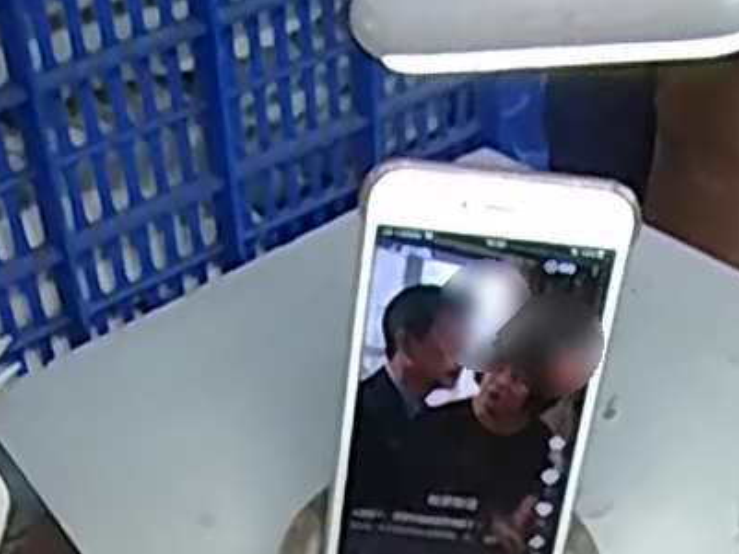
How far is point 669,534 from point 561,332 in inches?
6.06

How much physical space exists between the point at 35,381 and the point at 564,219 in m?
0.309

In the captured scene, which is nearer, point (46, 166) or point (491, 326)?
point (491, 326)

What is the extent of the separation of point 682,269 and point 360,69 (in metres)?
0.202

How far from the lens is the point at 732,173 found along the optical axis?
171.1 centimetres

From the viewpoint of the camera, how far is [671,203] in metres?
1.749

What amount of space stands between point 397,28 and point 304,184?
489 mm

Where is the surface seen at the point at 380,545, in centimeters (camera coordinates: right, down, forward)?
(0.4, 8.7, 40.7)

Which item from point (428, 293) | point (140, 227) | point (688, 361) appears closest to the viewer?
point (428, 293)

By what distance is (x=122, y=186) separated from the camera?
62.0 centimetres

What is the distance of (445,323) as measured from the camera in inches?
14.92

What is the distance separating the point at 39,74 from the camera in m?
0.548

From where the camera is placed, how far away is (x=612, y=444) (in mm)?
540

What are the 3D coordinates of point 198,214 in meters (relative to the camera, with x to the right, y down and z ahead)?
(-0.089, -0.032, 0.655)

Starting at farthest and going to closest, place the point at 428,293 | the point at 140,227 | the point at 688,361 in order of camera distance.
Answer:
the point at 140,227, the point at 688,361, the point at 428,293

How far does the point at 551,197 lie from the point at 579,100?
4.244 ft

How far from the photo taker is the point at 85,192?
2.002ft

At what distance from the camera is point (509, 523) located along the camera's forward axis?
404mm

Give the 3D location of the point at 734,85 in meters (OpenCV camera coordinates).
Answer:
(0.463, -0.242, 1.657)

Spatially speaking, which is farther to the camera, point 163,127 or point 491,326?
point 163,127

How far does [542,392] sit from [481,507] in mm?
44

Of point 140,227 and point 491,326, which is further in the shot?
point 140,227

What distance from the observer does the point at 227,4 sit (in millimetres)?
609
